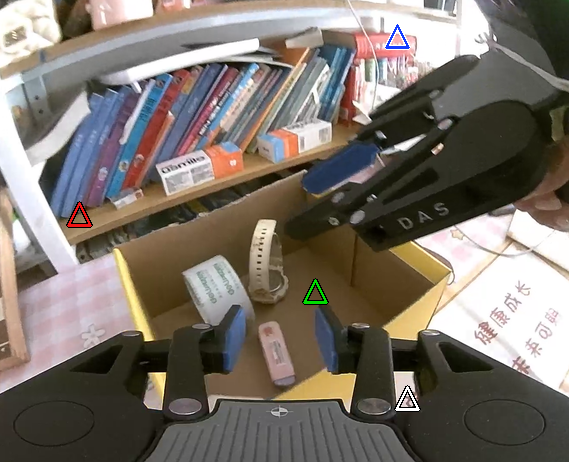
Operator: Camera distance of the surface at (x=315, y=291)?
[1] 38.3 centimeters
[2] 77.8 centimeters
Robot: 1
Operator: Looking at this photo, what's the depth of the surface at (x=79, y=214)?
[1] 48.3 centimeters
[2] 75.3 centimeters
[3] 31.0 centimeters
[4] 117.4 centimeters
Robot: 1
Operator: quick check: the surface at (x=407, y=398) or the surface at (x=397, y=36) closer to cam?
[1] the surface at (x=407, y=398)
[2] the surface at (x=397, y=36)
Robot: 1
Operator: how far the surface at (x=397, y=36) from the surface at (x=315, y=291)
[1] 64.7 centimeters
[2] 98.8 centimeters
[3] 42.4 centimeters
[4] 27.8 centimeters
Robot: 1
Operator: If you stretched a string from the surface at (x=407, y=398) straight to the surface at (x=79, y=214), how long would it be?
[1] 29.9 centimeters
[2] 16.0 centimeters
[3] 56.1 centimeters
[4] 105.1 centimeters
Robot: 3
